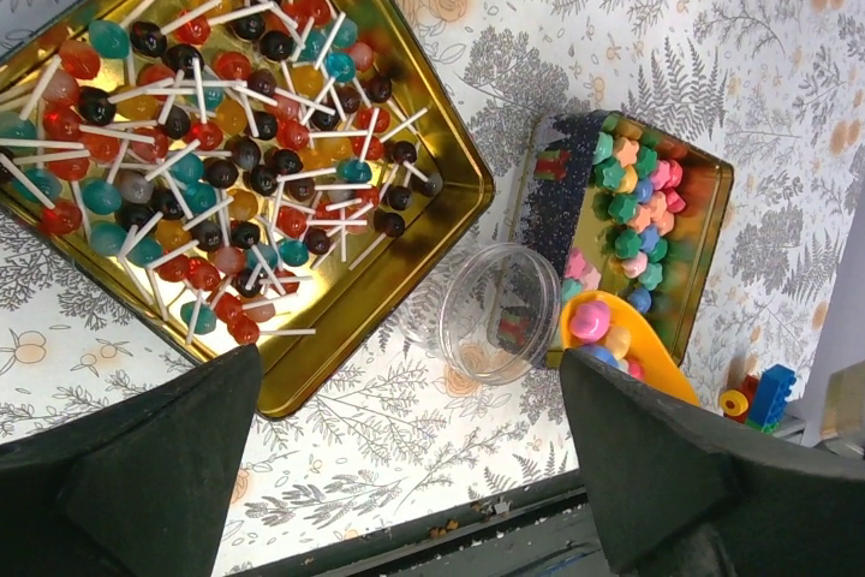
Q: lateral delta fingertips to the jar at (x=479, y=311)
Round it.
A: right 5 cm
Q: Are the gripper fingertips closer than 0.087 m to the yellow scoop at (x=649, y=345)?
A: no
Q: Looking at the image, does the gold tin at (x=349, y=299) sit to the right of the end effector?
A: no
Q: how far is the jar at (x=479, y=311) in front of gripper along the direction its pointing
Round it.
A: roughly 14 cm
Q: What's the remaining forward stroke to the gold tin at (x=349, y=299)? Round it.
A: roughly 10 cm
